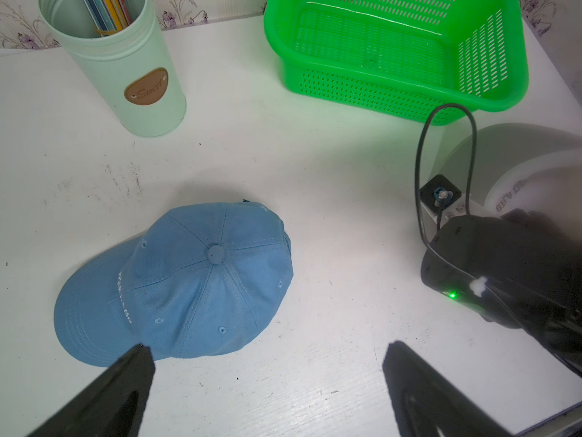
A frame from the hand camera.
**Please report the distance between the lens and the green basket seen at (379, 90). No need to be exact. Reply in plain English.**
Along the camera's viewing axis, the green basket seen at (379, 90) is 0.37 m out.

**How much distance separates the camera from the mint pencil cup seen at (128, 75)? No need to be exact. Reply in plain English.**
Measured from the camera, the mint pencil cup seen at (128, 75) is 0.26 m away.

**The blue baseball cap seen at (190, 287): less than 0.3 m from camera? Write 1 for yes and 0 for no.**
1

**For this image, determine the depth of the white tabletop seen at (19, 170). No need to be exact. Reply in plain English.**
Seen from the camera, the white tabletop seen at (19, 170) lies at a depth of 0.32 m.

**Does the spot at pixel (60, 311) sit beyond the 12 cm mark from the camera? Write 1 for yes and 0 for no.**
1

